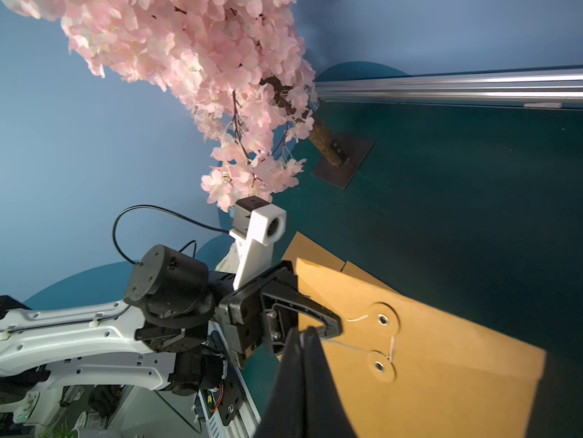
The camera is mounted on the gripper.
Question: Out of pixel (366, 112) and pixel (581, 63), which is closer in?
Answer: pixel (581, 63)

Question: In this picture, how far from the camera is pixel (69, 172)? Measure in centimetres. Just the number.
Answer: 58.0

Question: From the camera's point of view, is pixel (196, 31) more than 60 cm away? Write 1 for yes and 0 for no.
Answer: 0

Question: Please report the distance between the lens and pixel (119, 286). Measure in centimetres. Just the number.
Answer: 72.7

